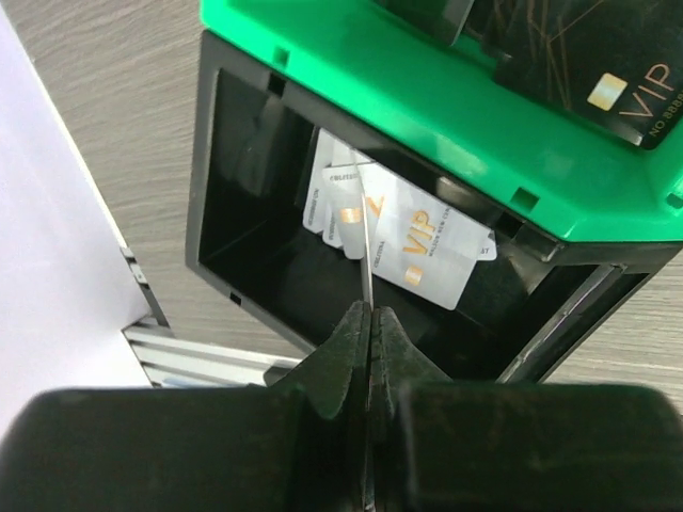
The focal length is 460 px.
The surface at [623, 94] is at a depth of 154 mm.
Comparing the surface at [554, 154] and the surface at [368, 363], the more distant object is the surface at [554, 154].
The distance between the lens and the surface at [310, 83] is 148 mm.
